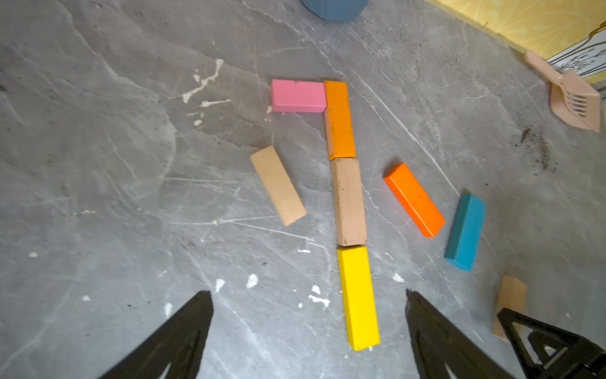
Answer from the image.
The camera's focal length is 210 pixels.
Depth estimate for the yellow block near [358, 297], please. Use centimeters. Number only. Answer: 21.6
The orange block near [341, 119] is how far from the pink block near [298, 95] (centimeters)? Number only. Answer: 5.4
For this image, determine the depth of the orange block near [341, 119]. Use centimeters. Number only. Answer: 24.4
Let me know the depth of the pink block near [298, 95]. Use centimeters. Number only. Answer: 23.3
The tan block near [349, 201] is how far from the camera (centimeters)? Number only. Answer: 23.0
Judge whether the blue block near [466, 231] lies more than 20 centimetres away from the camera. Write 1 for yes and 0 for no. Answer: 1
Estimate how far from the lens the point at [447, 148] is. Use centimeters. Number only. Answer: 30.3
